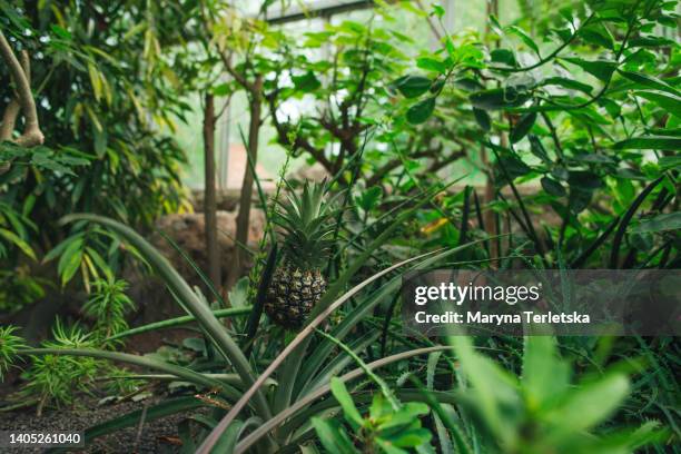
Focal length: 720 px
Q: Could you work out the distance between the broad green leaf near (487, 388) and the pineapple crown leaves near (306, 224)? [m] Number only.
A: 0.65
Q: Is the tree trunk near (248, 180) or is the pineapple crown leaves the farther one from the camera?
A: tree trunk
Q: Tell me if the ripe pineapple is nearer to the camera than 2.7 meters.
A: yes
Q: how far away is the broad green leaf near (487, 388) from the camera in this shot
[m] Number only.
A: 0.68
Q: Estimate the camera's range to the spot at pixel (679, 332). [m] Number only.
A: 1.46
